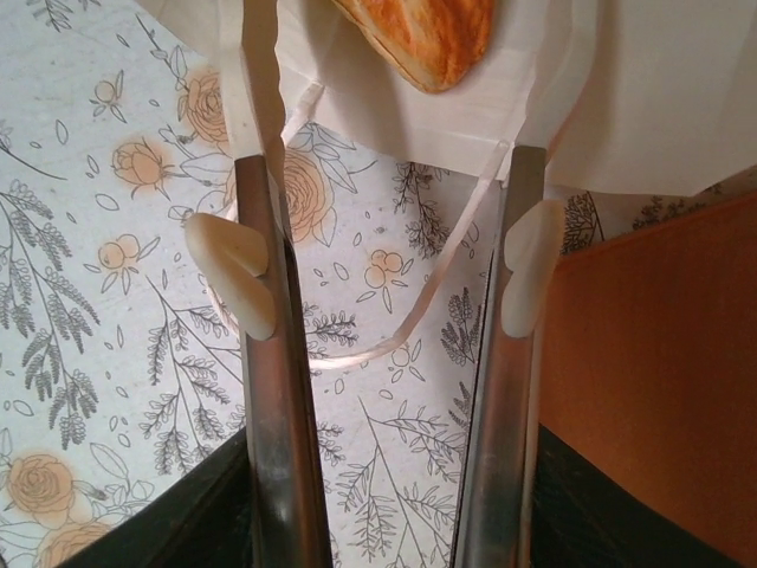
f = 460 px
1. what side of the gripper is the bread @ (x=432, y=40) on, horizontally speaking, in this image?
Right.
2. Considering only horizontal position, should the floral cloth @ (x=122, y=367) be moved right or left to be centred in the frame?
Right.
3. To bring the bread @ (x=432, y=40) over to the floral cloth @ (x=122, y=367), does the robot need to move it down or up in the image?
Down.
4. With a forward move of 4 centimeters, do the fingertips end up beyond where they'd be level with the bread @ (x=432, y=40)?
No.
